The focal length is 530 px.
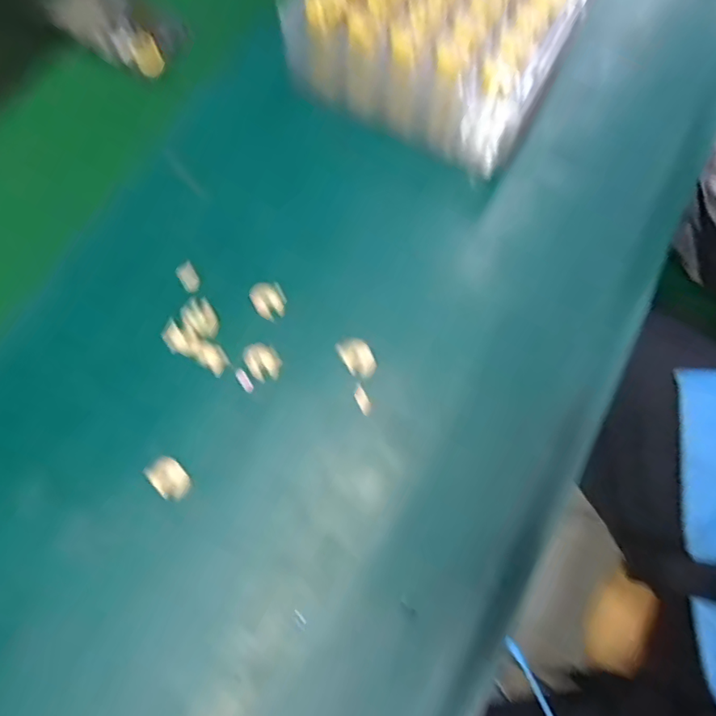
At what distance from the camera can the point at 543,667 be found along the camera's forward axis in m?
0.81

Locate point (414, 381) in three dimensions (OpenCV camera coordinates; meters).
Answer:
(0.037, 0.015, 0.344)

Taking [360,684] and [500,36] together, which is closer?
[360,684]

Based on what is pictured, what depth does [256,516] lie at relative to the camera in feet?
1.01

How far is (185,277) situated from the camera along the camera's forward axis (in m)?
0.35

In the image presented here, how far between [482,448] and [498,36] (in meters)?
0.26

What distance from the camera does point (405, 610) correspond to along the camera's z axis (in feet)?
0.95

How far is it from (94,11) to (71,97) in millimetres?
107

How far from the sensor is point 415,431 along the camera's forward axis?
1.070ft

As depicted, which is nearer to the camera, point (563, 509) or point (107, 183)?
point (563, 509)

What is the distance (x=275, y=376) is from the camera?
336mm

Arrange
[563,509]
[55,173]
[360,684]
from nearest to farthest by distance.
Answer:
[360,684] < [563,509] < [55,173]

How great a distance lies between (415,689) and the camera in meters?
0.28

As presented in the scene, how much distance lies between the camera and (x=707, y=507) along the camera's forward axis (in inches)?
17.36

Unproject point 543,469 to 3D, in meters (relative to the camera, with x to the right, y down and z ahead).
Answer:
(0.111, 0.067, 0.320)

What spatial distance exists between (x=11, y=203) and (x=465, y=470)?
0.36 metres

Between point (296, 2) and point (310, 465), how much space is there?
0.30 m

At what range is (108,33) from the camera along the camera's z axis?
1.436 feet

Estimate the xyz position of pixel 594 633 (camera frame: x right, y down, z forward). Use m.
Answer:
(0.260, 0.303, 0.586)

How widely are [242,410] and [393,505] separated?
10.8 cm

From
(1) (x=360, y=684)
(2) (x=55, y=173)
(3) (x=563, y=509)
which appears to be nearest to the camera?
(1) (x=360, y=684)

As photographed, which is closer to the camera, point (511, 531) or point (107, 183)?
point (511, 531)

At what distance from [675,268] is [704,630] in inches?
12.80
